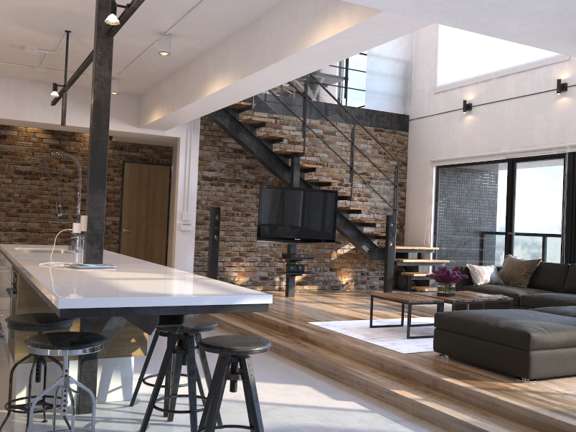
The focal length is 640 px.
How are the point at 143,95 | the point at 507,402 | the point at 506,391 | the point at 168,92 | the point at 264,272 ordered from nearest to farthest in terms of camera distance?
the point at 507,402 → the point at 506,391 → the point at 168,92 → the point at 143,95 → the point at 264,272

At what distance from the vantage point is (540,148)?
26.6 feet

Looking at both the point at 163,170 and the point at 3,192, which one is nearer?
the point at 3,192

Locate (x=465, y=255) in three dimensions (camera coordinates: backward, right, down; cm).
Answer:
(-945, 266, 59)

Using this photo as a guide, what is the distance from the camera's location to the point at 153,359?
5519 millimetres

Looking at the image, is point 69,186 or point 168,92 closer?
point 168,92

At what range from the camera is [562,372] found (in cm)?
431

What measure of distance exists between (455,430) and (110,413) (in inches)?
82.1

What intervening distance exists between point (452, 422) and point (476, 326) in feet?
3.44

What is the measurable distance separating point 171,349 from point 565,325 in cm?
276

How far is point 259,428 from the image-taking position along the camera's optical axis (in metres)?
2.98

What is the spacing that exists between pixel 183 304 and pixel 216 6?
126 inches

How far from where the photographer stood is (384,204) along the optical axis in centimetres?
935

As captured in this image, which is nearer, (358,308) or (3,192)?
(358,308)

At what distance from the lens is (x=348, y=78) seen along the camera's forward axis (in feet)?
33.8

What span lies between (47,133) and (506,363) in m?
7.89

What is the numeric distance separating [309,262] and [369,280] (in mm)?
1162

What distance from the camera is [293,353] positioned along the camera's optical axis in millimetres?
5609

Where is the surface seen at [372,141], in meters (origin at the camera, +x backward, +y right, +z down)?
(-10.40, 1.39, -1.23)

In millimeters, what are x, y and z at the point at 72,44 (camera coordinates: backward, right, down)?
(-6307, -2104, -1670)

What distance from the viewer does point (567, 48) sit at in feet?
11.5

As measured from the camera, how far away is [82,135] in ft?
33.1

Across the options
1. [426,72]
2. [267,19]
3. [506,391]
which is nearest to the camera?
[506,391]
